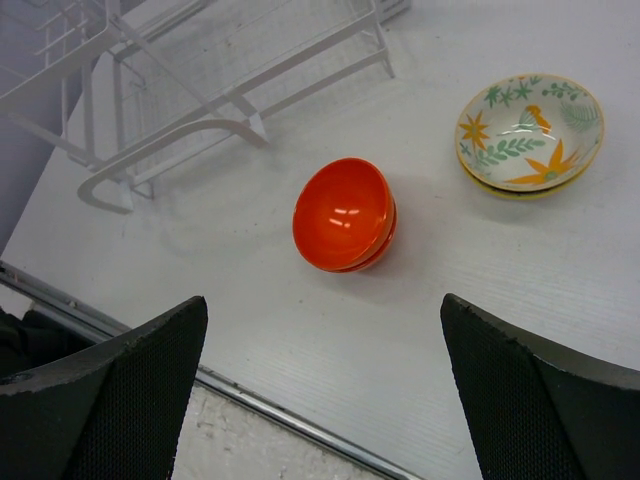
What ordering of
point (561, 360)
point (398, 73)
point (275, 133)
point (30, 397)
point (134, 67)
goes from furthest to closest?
point (134, 67), point (275, 133), point (398, 73), point (561, 360), point (30, 397)

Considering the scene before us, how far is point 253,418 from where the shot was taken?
43.2cm

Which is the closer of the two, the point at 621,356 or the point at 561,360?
the point at 561,360

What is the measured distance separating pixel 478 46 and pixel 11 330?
2.183 ft

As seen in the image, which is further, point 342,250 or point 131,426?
point 342,250

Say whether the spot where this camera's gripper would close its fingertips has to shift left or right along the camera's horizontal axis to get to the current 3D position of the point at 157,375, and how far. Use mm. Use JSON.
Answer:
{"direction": "left", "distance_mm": 44}

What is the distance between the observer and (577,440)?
6.9cm

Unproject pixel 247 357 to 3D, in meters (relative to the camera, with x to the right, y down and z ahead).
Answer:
(-0.094, 0.130, 0.460)

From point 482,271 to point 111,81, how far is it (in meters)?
0.707

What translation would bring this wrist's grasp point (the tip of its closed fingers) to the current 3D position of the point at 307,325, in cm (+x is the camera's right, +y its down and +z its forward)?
(-2.2, 7.1, 29.4)

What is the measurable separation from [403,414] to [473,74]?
0.382m

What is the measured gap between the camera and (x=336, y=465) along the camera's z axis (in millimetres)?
387

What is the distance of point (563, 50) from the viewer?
42.0 centimetres

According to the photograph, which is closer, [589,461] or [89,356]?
[589,461]

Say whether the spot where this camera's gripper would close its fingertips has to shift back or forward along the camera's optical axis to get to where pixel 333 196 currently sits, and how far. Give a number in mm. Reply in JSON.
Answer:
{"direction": "forward", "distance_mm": 264}

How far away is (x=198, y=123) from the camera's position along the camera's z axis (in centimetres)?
39.0

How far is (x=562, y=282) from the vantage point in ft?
1.190

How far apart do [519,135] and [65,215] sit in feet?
2.255

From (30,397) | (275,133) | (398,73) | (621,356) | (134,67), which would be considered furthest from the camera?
(134,67)

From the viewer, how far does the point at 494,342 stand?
0.101m

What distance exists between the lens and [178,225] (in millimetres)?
554

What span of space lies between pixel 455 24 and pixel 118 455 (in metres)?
0.545

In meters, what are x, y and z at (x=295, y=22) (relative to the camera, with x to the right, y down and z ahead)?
(-0.048, -0.331, 0.577)

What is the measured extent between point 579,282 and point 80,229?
2.262ft

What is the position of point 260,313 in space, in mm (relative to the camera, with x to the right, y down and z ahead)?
(-80, 80, 469)

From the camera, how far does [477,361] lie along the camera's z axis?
0.372 ft

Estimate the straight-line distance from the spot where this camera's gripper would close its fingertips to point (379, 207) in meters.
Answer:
0.250
